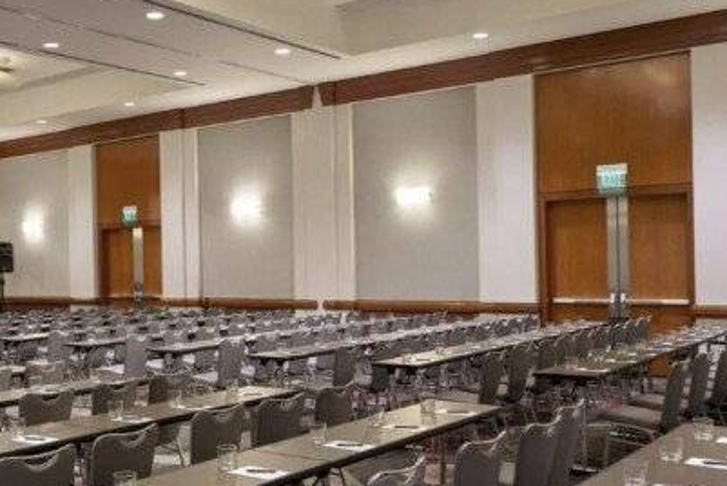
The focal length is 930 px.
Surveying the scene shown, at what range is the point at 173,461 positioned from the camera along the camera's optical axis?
24.3ft

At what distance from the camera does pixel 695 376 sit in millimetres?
7151

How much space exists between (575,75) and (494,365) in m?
6.84

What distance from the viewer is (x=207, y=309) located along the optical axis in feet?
55.3

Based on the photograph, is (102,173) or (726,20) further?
(102,173)

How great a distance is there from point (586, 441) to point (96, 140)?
13.3m

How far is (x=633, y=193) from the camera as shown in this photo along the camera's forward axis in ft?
42.7

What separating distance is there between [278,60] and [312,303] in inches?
167

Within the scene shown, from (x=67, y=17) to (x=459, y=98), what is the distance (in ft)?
20.7

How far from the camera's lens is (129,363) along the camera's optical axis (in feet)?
32.9

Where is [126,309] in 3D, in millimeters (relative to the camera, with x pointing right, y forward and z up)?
(-4775, 18231, -1333)

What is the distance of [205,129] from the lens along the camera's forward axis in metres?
17.0

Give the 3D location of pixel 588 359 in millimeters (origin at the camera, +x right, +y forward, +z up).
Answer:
(1894, 8496, -1016)

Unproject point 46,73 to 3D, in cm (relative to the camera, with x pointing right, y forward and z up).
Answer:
(-569, 1613, 306)

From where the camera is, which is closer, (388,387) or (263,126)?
(388,387)

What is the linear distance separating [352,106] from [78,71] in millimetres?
5120

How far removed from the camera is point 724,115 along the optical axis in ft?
40.0

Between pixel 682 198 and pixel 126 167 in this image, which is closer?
pixel 682 198

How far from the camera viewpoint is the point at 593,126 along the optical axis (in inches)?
522

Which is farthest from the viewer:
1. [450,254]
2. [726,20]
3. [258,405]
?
[450,254]

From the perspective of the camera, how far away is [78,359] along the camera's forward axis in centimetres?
1045

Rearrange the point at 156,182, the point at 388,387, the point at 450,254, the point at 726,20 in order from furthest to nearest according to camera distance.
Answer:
1. the point at 156,182
2. the point at 450,254
3. the point at 726,20
4. the point at 388,387

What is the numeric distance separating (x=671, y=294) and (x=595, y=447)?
5376 mm
